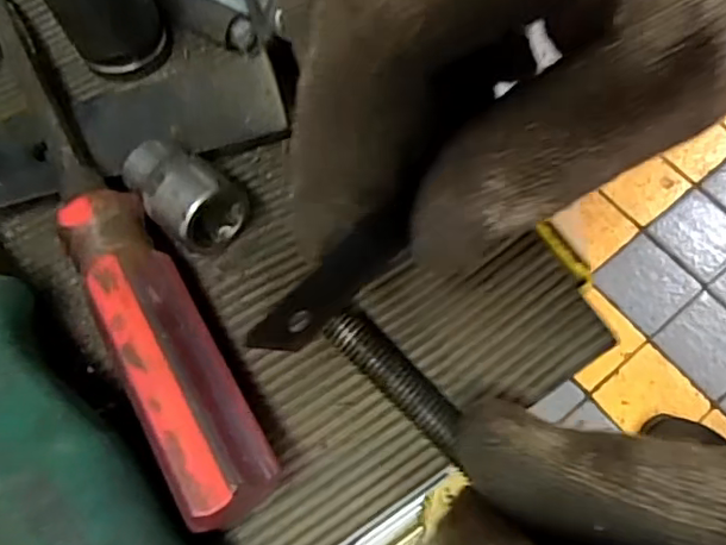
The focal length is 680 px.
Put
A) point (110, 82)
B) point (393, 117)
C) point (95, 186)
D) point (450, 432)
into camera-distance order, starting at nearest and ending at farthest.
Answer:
1. point (393, 117)
2. point (450, 432)
3. point (95, 186)
4. point (110, 82)

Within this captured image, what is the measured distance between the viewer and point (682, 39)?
12.9 cm

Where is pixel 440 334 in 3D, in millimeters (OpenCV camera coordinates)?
(20, 16, 169)

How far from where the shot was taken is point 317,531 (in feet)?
0.51

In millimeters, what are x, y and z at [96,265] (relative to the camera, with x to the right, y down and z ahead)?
(-60, -1, 161)

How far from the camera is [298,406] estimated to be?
0.538 feet

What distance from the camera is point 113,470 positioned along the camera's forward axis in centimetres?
13.7

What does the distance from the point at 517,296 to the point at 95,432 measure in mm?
97

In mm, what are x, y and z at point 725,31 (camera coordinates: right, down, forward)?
(73, -48, 129)

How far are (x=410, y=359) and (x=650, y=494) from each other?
64 mm

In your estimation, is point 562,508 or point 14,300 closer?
point 562,508

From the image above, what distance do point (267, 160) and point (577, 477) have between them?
0.12m

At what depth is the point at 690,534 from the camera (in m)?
0.12

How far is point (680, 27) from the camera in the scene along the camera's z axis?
12.9 cm

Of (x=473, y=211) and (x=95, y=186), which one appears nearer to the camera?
(x=473, y=211)

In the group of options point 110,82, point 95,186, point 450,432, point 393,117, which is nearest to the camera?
point 393,117

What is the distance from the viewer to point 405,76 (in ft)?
0.40

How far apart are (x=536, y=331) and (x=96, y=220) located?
0.11m

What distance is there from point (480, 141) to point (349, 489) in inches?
3.33

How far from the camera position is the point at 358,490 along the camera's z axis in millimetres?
158

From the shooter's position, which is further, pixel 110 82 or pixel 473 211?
pixel 110 82

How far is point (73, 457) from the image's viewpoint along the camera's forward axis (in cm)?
13.6

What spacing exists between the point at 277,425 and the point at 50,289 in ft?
0.23
